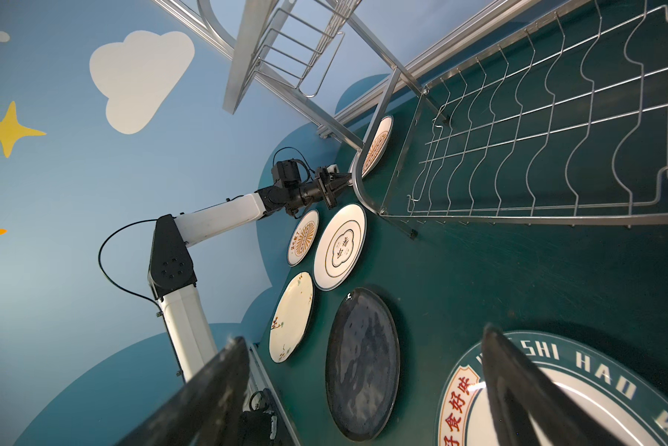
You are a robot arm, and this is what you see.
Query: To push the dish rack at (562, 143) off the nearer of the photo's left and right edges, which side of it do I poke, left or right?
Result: Left.
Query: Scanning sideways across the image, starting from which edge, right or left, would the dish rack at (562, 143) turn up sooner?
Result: Right.
